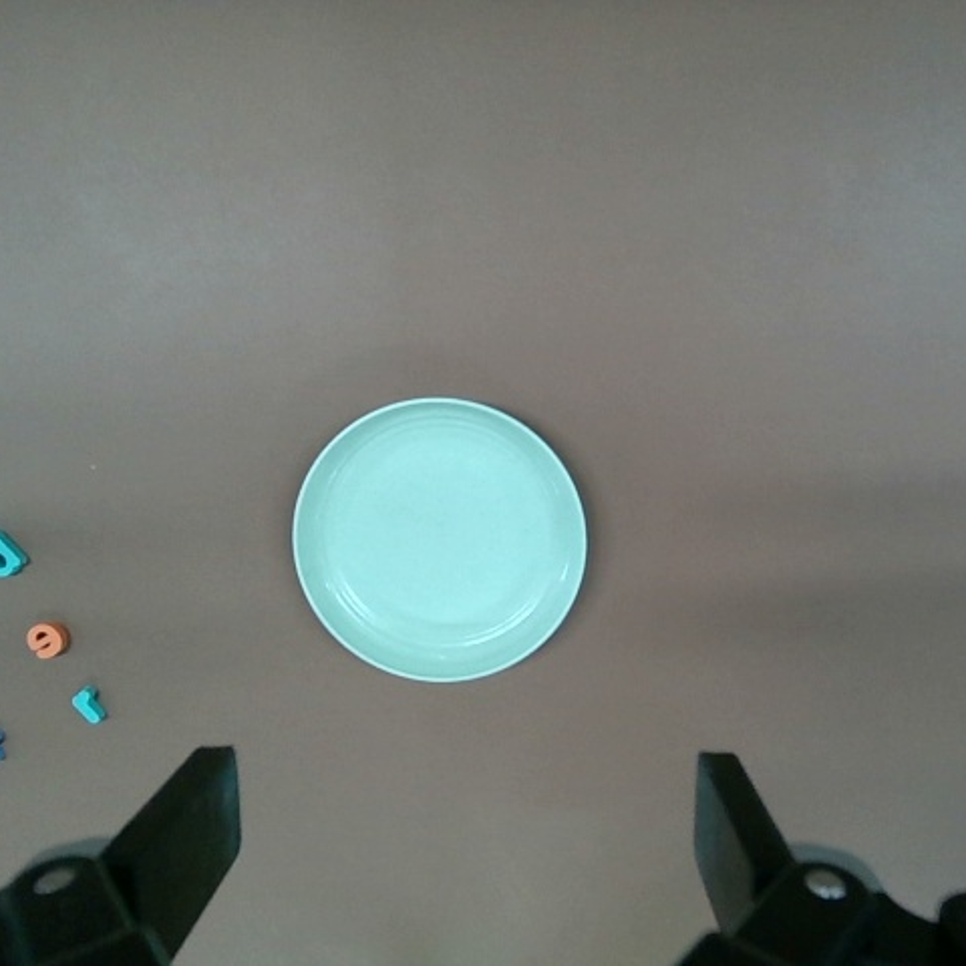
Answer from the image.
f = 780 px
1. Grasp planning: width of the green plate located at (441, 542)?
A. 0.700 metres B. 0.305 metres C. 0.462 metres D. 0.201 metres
D.
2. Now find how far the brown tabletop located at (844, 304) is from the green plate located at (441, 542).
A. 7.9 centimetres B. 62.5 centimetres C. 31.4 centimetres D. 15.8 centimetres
C.
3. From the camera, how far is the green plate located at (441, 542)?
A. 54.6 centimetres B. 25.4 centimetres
A.
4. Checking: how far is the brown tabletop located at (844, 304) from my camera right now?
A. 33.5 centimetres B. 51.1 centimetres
B.
